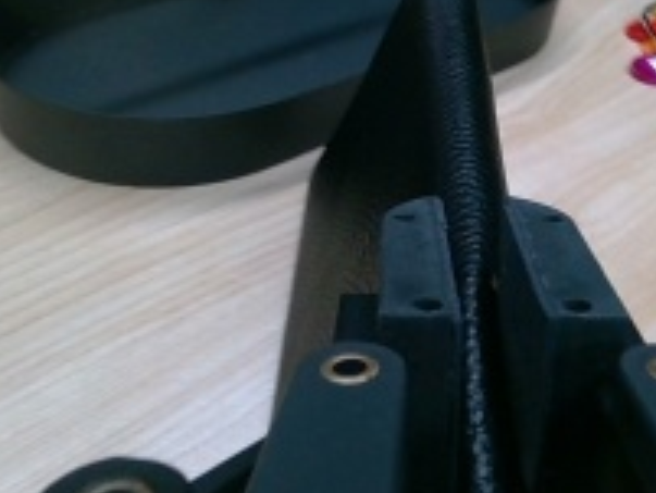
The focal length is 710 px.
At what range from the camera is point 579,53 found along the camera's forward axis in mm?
358

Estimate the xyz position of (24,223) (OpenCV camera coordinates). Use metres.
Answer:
(-0.101, -0.008, 0.250)

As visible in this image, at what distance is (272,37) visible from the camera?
34.9 cm

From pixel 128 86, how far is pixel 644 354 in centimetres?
27.8

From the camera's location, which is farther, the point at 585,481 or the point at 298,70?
the point at 298,70

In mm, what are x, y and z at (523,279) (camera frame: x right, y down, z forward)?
(25, 4, 87)

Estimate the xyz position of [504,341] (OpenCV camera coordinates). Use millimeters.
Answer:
(24, 13, 95)

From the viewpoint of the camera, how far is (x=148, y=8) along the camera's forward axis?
14.23 inches

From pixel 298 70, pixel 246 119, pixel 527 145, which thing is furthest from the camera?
pixel 298 70

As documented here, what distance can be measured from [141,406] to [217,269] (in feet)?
0.176

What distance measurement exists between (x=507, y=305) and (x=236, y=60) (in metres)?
0.265

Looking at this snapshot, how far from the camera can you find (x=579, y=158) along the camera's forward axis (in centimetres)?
29.1

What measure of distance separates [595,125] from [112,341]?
8.75 inches

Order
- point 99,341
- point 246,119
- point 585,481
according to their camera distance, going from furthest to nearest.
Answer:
point 246,119, point 99,341, point 585,481

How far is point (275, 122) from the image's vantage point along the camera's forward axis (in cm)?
26.3

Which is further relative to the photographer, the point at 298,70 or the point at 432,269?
the point at 298,70

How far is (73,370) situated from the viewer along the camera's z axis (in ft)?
0.683

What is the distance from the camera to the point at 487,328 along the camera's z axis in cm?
9.8

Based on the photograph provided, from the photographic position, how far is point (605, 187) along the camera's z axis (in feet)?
0.909

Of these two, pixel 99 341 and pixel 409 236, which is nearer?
pixel 409 236

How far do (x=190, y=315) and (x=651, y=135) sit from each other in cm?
21.7

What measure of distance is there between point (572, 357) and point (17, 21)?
0.315 meters

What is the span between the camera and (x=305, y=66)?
1.089ft
